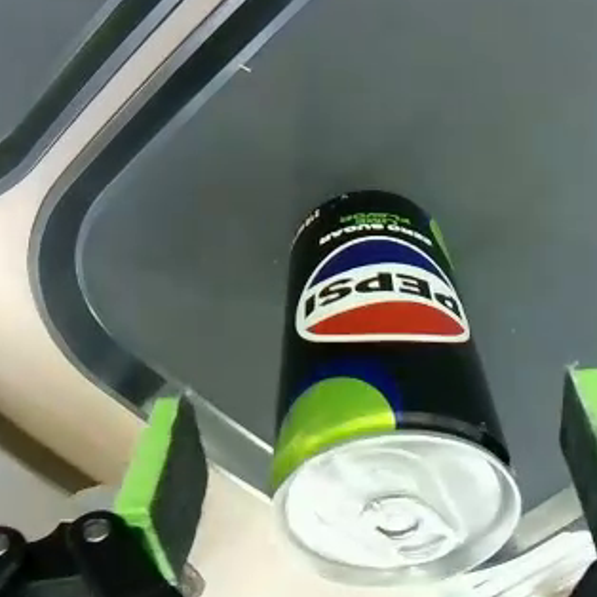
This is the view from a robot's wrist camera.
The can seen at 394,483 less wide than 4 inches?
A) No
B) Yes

B)

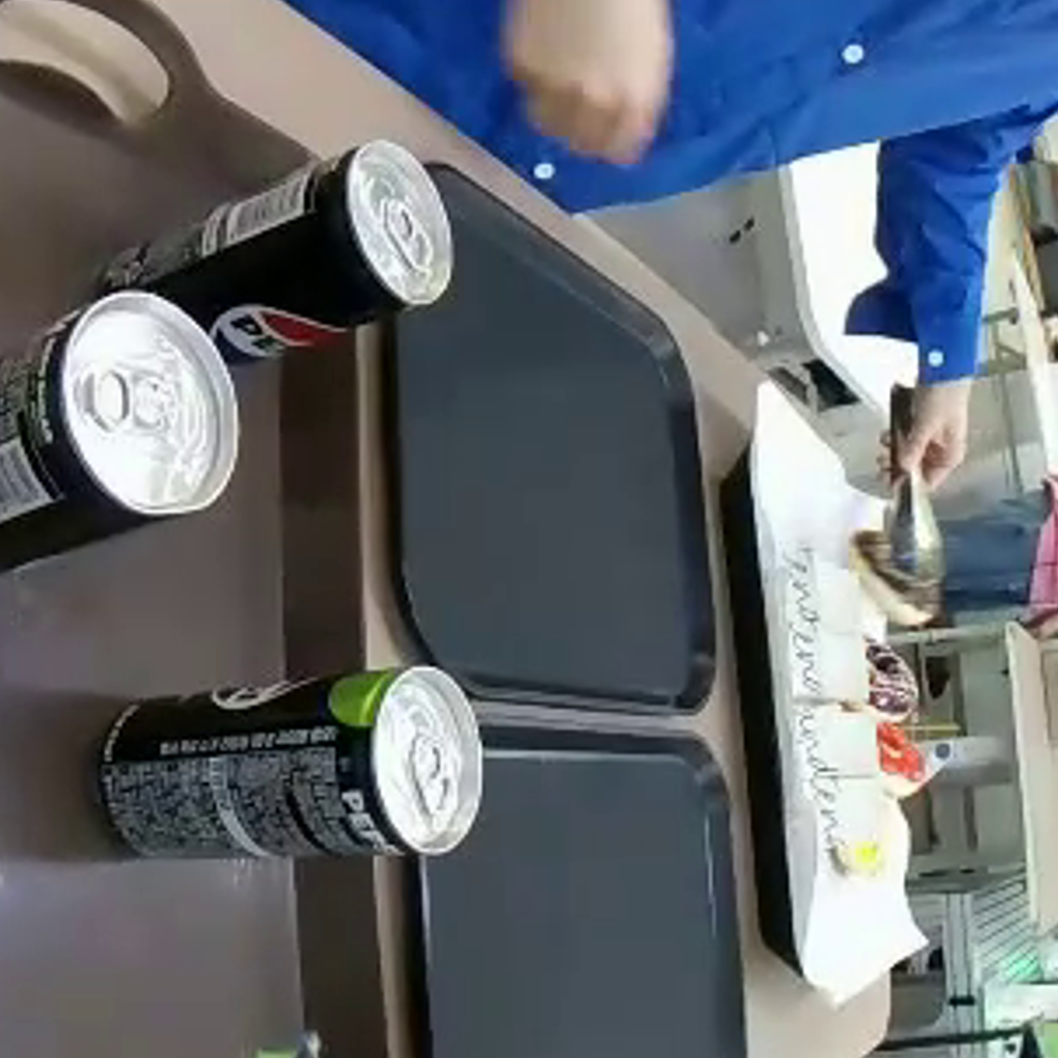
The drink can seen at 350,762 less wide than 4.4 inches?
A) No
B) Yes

B)

